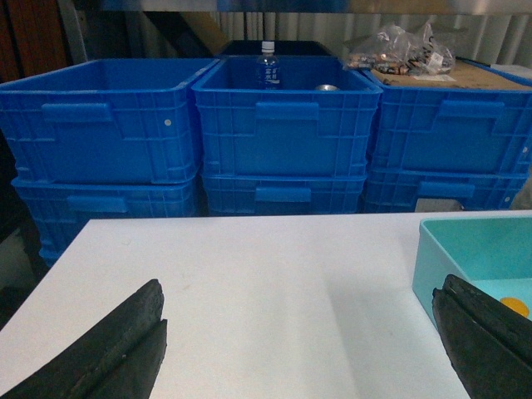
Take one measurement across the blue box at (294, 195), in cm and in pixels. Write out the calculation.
Actual span ≈ 29.1 cm
Endpoints: (207, 194), (358, 196)
Span in the image = √((358 − 207)² + (196 − 194)²) = 151 px
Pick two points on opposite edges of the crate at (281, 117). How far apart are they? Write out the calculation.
Actual span ≈ 29.1 cm
Endpoints: (201, 117), (372, 117)
Span in the image = 372 − 201 = 171 px
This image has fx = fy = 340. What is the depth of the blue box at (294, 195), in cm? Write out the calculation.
Distance = focal length × actual span ÷ span in the image = 340 × 29.1 ÷ 151 = 65.5 cm
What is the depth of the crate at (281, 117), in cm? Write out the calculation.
Distance = focal length × actual span ÷ span in the image = 340 × 29.1 ÷ 171 = 57.9 cm
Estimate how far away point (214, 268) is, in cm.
48.2
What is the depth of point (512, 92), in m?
0.574
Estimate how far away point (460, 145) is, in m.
0.627
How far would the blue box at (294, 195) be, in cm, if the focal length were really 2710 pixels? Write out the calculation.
Distance = focal length × actual span ÷ span in the image = 2710 × 29.1 ÷ 151 = 522.3 cm
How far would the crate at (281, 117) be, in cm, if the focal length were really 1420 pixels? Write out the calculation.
Distance = focal length × actual span ÷ span in the image = 1420 × 29.1 ÷ 171 = 241.6 cm
